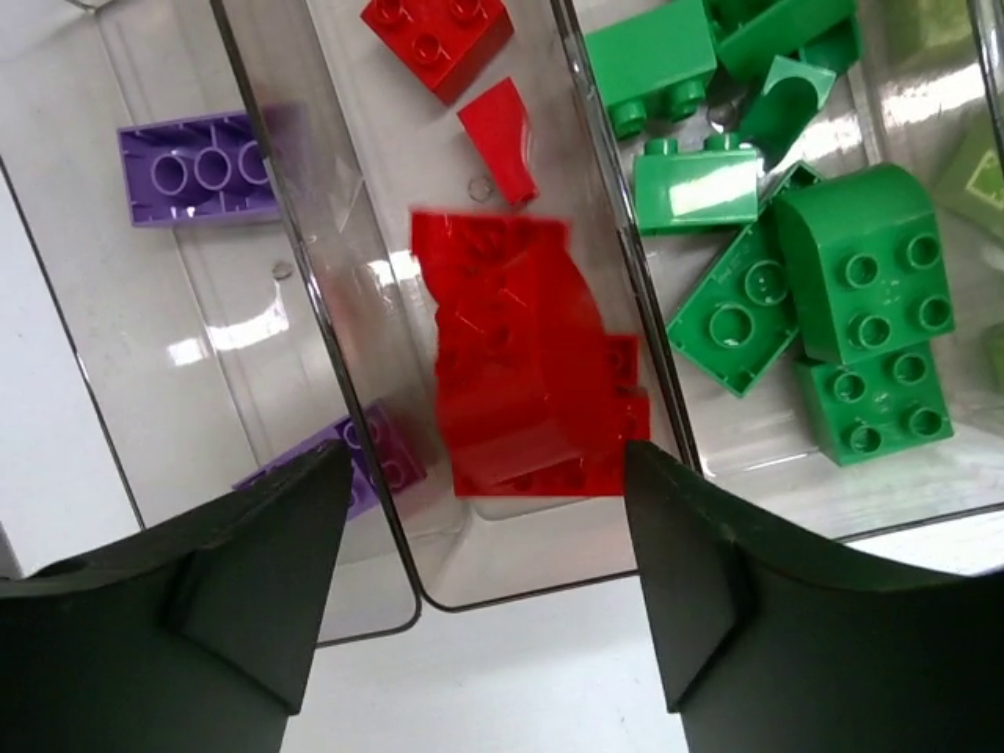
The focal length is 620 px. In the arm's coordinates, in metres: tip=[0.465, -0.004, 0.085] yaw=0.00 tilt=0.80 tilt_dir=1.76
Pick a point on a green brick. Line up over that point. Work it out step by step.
Green brick: pixel (876, 407)
Where the gripper would land: (527, 412)
Error right in the image ≈ 0.104 m
Error up in the image ≈ 0.006 m
Image right, in the arm's axes = (cos(yaw), sin(yaw)) = (cos(0.00), sin(0.00)) = (1.000, 0.000)
Image up, in the arm's axes = (-sin(yaw), cos(yaw)) = (0.000, 1.000)
Move = error right × image right + error up × image up = 0.104 × (1.000, 0.000) + 0.006 × (0.000, 1.000) = (0.104, 0.006) m
Goal = tip + move = (0.465, -0.004) + (0.104, 0.006) = (0.569, 0.002) m
Length of the move = √(0.104² + 0.006²) = 0.104 m
Lined up to begin with (within 0.02 m)? 0.104 ≥ 0.02, so no
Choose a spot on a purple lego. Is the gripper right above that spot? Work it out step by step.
Purple lego: pixel (193, 171)
Where the gripper would land: (527, 412)
Error right in the image ≈ -0.104 m
Error up in the image ≈ 0.081 m
Image right, in the arm's axes = (cos(yaw), sin(yaw)) = (cos(0.00), sin(0.00)) = (1.000, 0.000)
Image up, in the arm's axes = (-sin(yaw), cos(yaw)) = (0.000, 1.000)
Move = error right × image right + error up × image up = -0.104 × (1.000, 0.000) + 0.081 × (0.000, 1.000) = (-0.104, 0.081) m
Goal = tip + move = (0.465, -0.004) + (-0.104, 0.081) = (0.361, 0.077) m
Length of the move = √((-0.104)² + 0.081²) = 0.132 m
Lined up (within 0.02 m)? 0.132 ≥ 0.02, so no
